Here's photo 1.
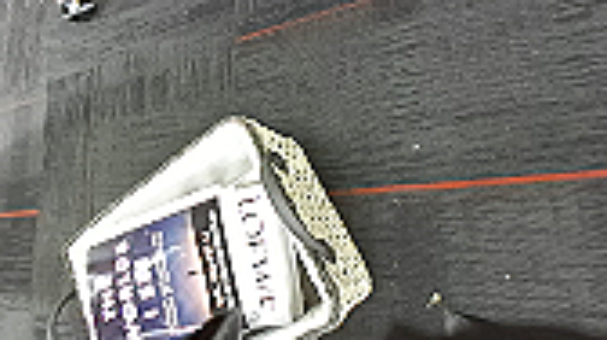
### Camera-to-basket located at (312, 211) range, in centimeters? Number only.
43.3

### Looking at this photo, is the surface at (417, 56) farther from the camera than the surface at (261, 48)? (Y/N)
N.

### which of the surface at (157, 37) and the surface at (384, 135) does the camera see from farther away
surface at (157, 37)

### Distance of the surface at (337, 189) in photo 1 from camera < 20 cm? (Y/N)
N.

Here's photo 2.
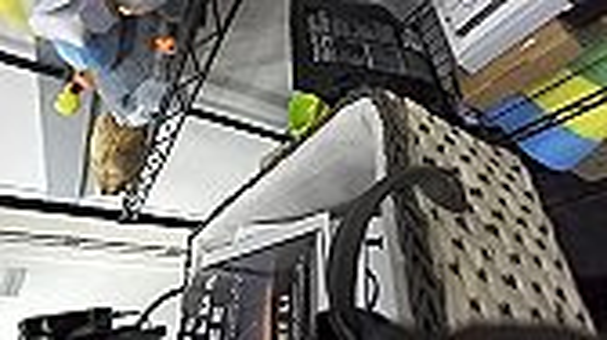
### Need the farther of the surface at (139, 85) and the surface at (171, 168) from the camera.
surface at (171, 168)

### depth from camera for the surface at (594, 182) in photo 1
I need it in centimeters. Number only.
39.1

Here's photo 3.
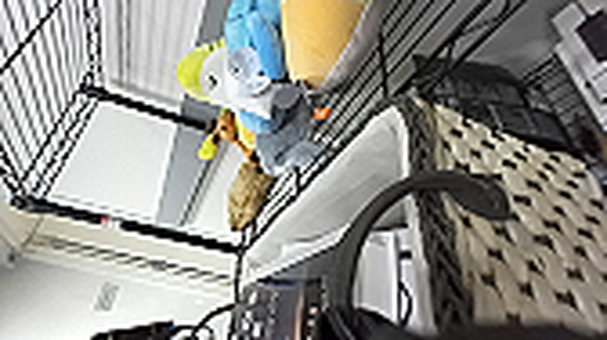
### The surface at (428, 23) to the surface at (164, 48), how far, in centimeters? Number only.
56.8

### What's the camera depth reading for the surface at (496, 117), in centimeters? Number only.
52.5

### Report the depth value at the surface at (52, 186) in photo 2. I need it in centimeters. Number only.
124.0

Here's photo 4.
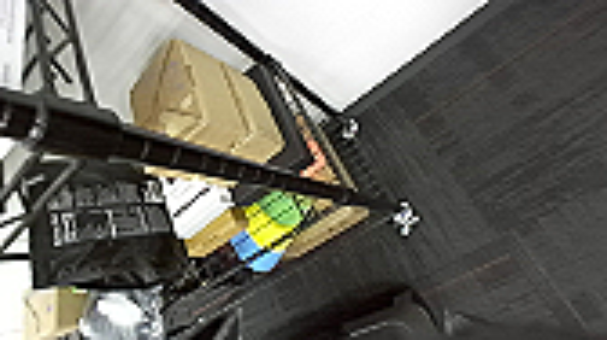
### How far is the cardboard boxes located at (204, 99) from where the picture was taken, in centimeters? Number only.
46.6

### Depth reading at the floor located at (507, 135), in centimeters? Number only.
92.3

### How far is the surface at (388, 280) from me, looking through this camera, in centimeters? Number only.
102.9

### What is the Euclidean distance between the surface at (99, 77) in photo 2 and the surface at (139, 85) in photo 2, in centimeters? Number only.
5.3

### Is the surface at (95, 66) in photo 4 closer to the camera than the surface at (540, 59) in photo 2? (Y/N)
N.

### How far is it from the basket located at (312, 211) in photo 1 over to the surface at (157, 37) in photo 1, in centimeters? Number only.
59.0

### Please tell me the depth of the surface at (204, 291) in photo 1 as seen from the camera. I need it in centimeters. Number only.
38.1

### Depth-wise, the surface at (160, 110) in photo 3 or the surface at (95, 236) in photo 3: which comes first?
surface at (160, 110) in photo 3

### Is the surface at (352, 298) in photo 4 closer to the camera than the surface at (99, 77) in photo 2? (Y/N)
N.

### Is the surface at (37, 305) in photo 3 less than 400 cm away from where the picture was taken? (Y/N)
Y.

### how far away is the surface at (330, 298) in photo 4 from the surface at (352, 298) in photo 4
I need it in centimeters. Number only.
8.1

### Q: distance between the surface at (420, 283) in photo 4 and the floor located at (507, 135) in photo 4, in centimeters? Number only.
51.5

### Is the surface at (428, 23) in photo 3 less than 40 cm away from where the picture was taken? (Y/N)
N.

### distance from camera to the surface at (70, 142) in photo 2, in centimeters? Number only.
98.3

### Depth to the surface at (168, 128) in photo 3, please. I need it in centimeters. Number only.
93.9

